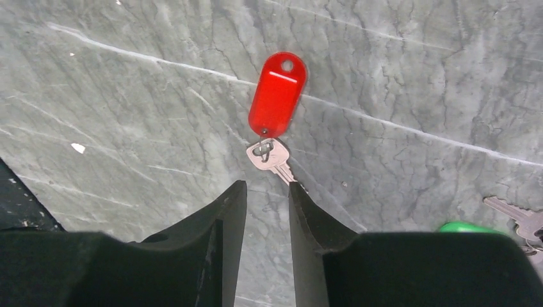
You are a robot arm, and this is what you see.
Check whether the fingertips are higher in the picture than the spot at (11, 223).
Yes
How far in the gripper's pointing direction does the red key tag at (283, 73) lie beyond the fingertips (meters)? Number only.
0.034
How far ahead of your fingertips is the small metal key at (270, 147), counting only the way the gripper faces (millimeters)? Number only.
27
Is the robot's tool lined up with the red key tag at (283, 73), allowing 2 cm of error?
No
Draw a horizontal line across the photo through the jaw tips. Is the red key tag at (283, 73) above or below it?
Above
